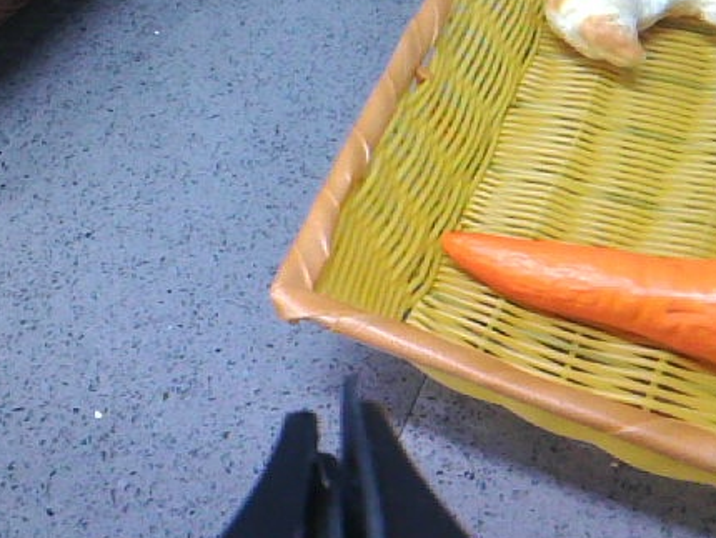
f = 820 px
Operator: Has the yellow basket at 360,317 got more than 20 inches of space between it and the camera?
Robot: no
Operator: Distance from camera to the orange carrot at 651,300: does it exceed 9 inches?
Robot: yes
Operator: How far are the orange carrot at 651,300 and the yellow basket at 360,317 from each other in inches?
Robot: 4.6 inches
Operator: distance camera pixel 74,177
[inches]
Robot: Around 15.3 inches.
